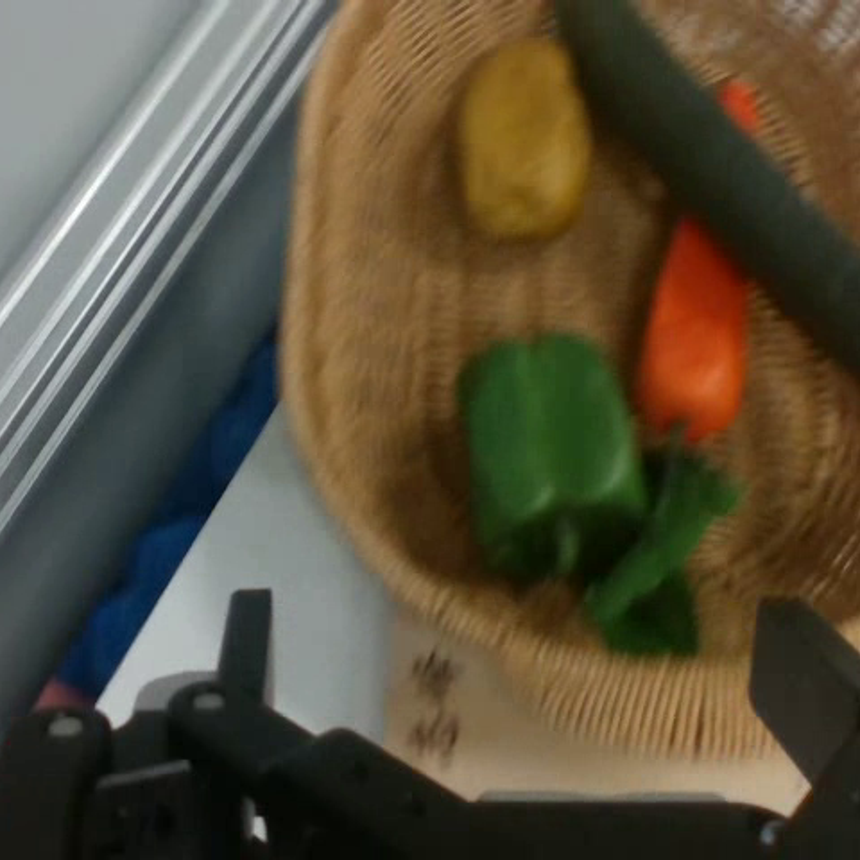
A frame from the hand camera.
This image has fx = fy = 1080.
Which sideways nudge to the dark green cucumber is the risky one with the green pepper at [550, 450] nearby, right or left from the camera's view?

left

After a quarter turn to the right, which edge would the orange-red carrot be closer to, the bottom or top?

bottom

Which way should the dark green cucumber slide to reach the nearer side edge of the photo, left or right?

right

For a loop over y counting up from 0 in top-left-origin pixel coordinates, which is reached first, the green pepper at [550, 450] or the dark green cucumber?

the dark green cucumber

Which direction, left or right, is a sideways-moving arm going if it passes over the orange-red carrot before the yellowish potato?

left

Scrolling through this picture from its lower end, which of the orange-red carrot or the dark green cucumber do you come across first?

the orange-red carrot

